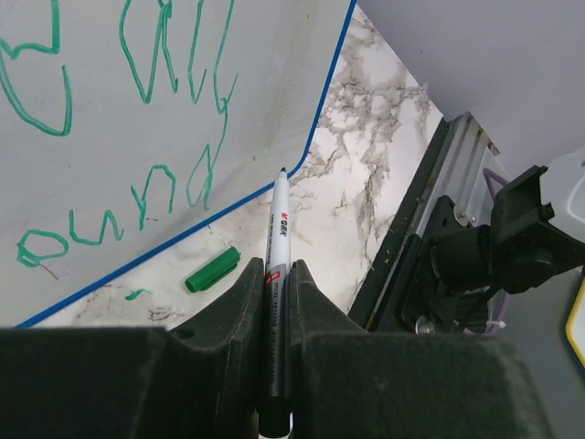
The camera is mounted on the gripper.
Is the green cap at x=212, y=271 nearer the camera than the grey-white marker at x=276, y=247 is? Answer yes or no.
no

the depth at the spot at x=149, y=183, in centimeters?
That's 19.0 cm.

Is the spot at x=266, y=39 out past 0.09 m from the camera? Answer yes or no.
yes

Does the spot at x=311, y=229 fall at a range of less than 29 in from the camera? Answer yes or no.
yes

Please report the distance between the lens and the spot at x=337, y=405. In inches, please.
That's 1.2 in.

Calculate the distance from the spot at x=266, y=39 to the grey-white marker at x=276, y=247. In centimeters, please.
The distance is about 11.8 cm.

